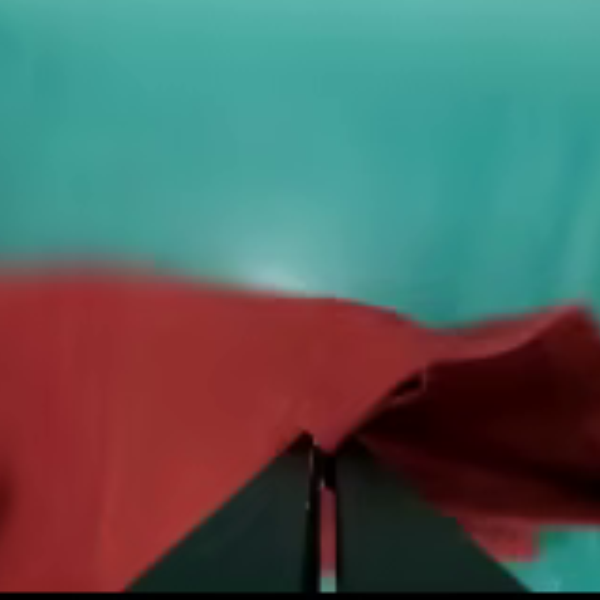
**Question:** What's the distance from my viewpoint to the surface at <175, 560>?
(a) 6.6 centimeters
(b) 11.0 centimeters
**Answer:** b

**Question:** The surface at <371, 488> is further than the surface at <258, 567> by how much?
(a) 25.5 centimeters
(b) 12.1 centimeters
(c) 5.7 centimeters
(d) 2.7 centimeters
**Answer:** d

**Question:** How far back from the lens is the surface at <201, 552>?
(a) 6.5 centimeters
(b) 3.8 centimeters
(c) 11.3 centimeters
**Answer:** c

